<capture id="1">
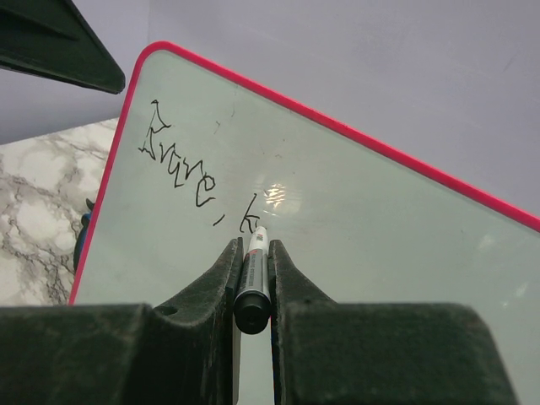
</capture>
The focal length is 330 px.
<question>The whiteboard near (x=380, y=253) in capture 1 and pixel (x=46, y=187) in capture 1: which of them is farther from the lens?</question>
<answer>Pixel (x=46, y=187) in capture 1</answer>
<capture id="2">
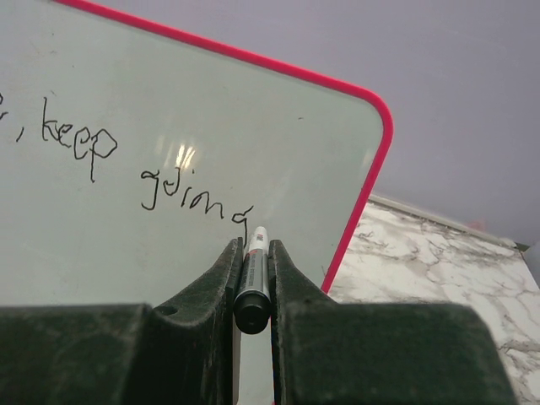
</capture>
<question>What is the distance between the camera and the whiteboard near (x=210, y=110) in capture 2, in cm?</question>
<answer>20.3 centimetres</answer>
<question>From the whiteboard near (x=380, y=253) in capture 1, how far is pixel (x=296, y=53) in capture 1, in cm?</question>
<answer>48.4 centimetres</answer>
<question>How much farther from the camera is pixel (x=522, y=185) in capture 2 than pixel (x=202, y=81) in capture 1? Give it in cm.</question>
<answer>36.3 centimetres</answer>
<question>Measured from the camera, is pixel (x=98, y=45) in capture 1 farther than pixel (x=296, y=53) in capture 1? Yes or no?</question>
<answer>No</answer>
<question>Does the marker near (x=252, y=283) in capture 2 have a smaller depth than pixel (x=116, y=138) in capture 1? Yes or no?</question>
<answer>Yes</answer>
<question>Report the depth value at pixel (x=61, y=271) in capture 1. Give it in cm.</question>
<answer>38.2 centimetres</answer>
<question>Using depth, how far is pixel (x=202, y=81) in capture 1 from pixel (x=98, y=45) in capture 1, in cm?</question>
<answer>6.6 centimetres</answer>
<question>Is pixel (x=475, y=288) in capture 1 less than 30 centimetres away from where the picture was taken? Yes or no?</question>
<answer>Yes</answer>
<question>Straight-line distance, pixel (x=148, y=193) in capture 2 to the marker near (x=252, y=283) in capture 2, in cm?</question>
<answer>15.1 centimetres</answer>
